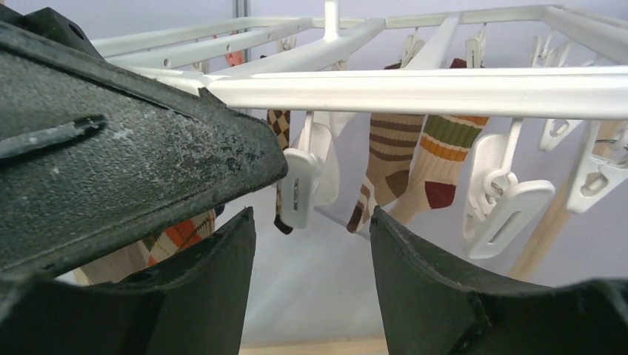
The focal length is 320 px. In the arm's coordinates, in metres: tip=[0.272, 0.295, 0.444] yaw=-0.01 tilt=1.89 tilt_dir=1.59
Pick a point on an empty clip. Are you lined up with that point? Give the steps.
Empty clip: pixel (301, 185)
Where the gripper would land if lowered straight down: below the image
Offset right in the image ≈ -0.007 m
Offset up in the image ≈ 0.012 m
Image right, in the arm's axes = (cos(yaw), sin(yaw)) = (cos(-0.01), sin(-0.01)) = (1.000, -0.010)
Image up, in the arm's axes = (-sin(yaw), cos(yaw)) = (0.010, 1.000)
Move = offset right × image right + offset up × image up = -0.007 × (1.000, -0.010) + 0.012 × (0.010, 1.000) = (-0.007, 0.012) m
New position = tip + move = (0.272, 0.295) + (-0.007, 0.012) = (0.265, 0.307) m
Length of the move = √((-0.007)² + 0.012²) = 0.014 m
Lined up (within 0.02 m)? 0.014 < 0.02, so yes
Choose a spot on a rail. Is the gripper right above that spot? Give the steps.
Rail: pixel (444, 89)
Where the gripper would land if lowered straight down: below the image
Offset right in the image ≈ 0.044 m
Offset up in the image ≈ 0.001 m
Image right, in the arm's axes = (cos(yaw), sin(yaw)) = (cos(-0.01), sin(-0.01)) = (1.000, -0.010)
Image up, in the arm's axes = (-sin(yaw), cos(yaw)) = (0.010, 1.000)
Move = offset right × image right + offset up × image up = 0.044 × (1.000, -0.010) + 0.001 × (0.010, 1.000) = (0.044, 0.001) m
New position = tip + move = (0.272, 0.295) + (0.044, 0.001) = (0.316, 0.296) m
Length of the move = √(0.044² + 0.001²) = 0.044 m
Lined up (within 0.02 m)? 0.044 ≥ 0.02, so no
